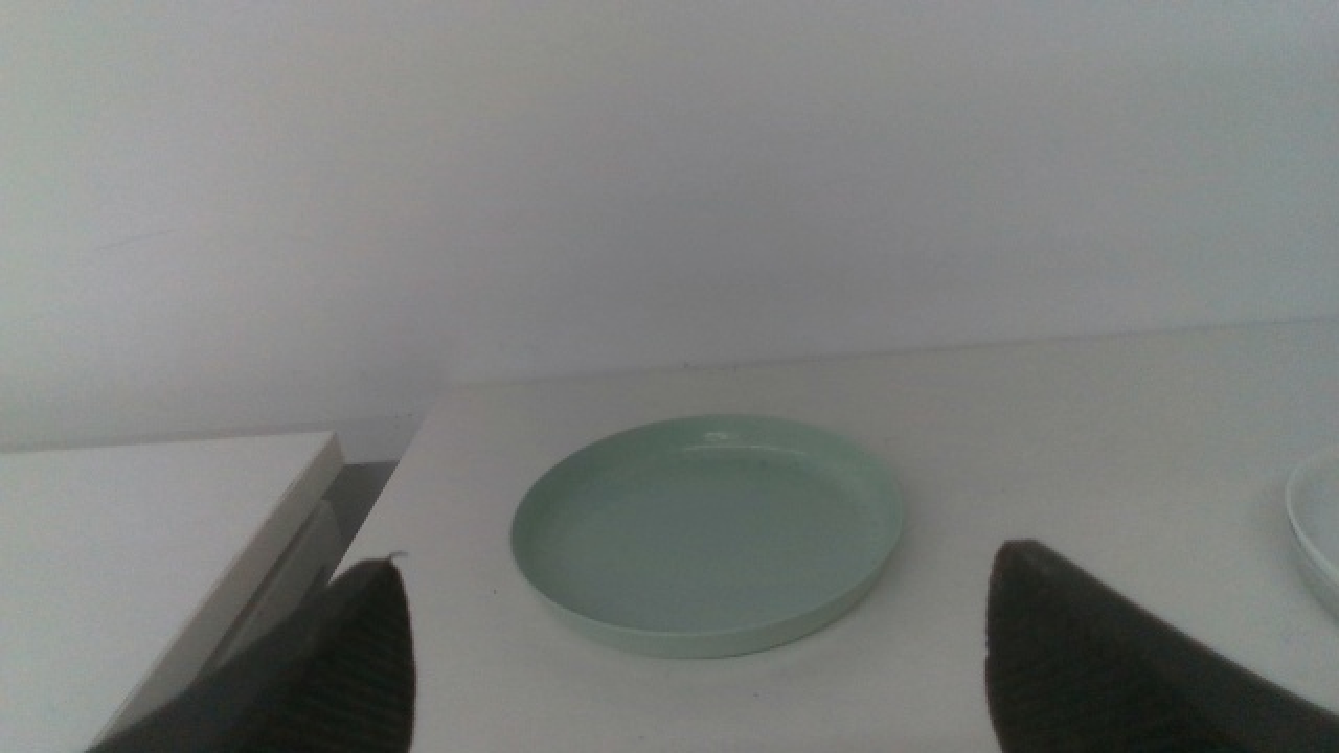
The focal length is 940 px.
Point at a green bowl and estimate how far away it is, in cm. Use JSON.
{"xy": [704, 532], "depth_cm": 45.7}
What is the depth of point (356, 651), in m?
0.100
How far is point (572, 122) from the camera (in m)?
0.574
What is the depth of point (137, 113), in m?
0.579
